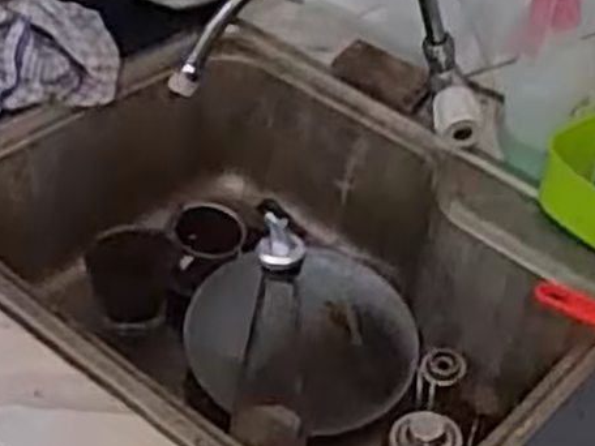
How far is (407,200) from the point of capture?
1027mm

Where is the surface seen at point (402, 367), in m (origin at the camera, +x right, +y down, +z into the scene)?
(0.101, 0.139, 0.988)

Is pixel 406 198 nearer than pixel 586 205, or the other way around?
pixel 586 205

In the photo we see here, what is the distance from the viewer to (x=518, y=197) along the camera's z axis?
3.057 ft

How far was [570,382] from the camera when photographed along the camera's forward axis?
0.792m

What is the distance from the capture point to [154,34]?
109.5 centimetres

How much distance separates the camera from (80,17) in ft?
3.442

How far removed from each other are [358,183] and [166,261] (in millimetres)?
211

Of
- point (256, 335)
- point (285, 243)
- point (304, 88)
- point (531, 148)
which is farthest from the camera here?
point (304, 88)

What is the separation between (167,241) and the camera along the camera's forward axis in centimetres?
103.7

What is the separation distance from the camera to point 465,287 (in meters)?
0.957

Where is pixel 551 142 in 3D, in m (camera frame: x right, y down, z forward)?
(0.231, -0.074, 0.928)

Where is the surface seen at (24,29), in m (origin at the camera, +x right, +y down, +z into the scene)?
(-0.256, -0.182, 1.013)

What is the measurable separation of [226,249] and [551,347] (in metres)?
0.368

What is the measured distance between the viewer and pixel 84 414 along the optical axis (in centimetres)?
74.3

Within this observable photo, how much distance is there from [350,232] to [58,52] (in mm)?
340

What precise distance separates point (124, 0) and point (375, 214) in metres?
0.346

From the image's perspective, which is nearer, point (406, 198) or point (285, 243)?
point (285, 243)

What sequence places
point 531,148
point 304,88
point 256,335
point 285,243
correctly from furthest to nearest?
point 304,88 → point 531,148 → point 256,335 → point 285,243

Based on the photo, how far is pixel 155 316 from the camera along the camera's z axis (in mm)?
1049

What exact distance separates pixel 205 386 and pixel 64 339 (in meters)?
0.210

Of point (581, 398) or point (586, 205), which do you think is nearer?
point (581, 398)

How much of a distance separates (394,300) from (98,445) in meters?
0.416
